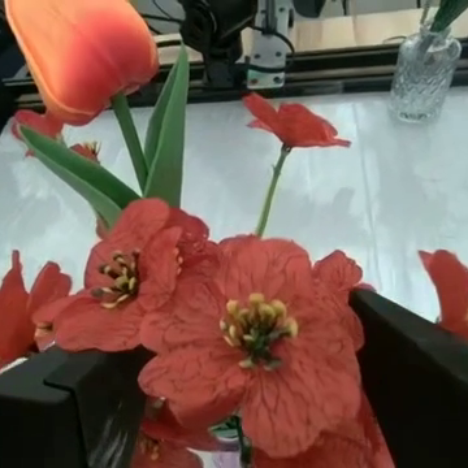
distance from fingertips to the orange tulip at (82, 52)? Tell me briefly.
Answer:
Around 7.9 cm to the orange tulip at (82, 52).
